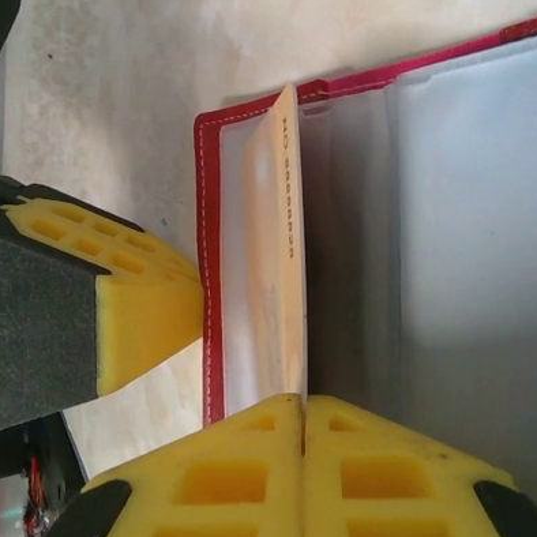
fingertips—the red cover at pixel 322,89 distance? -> 7.1 centimetres
